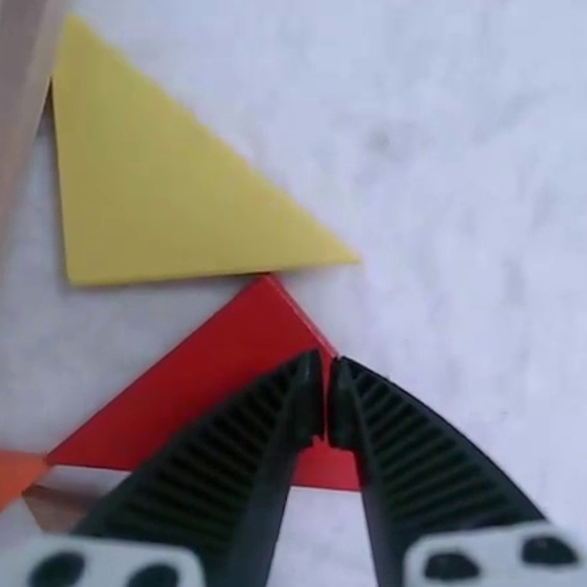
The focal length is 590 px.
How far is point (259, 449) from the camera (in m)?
0.10
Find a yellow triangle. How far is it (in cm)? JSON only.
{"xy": [162, 203], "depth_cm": 14.1}
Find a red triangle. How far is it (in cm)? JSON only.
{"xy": [262, 328], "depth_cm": 14.2}
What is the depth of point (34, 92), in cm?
14.1
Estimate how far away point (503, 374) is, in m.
0.15
